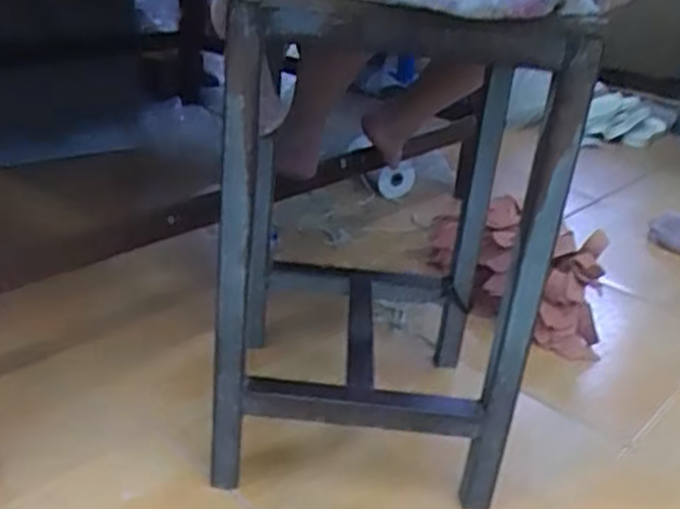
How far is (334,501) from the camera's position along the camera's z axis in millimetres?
813

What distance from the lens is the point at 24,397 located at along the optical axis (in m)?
0.95

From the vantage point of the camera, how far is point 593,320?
1122 millimetres

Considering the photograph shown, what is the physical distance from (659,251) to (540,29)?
1.03m

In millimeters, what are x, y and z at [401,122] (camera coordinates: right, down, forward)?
(92, -197, 1134)

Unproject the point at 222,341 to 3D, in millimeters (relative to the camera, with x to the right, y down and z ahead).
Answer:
(-109, 81, 707)

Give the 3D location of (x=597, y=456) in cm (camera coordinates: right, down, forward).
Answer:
(30.7, 24.2, 91.7)

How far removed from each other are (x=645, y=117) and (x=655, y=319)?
4.195 feet

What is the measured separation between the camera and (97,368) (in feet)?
3.30

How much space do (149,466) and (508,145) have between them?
793 millimetres

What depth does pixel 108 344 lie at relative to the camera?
3.483 feet

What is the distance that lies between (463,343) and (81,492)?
0.51 meters

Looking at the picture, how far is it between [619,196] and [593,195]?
0.09 m

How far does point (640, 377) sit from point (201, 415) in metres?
0.66

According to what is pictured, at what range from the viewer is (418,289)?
0.99m

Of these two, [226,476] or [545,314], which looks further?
[545,314]

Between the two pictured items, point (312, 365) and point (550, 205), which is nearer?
point (550, 205)

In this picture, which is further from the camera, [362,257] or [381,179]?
[381,179]

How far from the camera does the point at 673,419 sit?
3.284 ft

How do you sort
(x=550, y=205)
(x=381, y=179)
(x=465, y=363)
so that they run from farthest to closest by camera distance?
1. (x=381, y=179)
2. (x=465, y=363)
3. (x=550, y=205)

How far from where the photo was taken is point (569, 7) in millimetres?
601

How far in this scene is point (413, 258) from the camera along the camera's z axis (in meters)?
1.38

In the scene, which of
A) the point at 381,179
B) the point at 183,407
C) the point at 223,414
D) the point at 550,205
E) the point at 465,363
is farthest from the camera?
the point at 381,179
